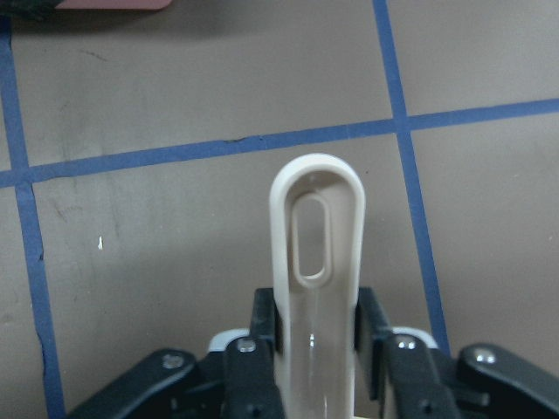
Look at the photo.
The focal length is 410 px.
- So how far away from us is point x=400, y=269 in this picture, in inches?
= 10.4
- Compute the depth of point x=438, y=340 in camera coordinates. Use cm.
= 26.2
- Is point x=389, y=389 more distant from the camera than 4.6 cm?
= Yes
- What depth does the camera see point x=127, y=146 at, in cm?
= 25.2
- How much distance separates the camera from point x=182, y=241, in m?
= 0.251
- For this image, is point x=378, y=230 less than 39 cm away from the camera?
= Yes
